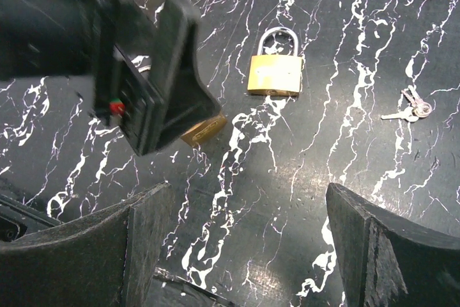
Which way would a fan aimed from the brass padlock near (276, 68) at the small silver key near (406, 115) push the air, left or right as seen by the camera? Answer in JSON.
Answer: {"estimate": "right"}
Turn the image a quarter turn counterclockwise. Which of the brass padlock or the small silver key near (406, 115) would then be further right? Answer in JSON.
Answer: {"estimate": "the small silver key"}
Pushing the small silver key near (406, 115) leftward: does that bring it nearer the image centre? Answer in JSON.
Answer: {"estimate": "yes"}
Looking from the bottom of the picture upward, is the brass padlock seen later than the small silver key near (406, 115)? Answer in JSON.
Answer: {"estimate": "yes"}
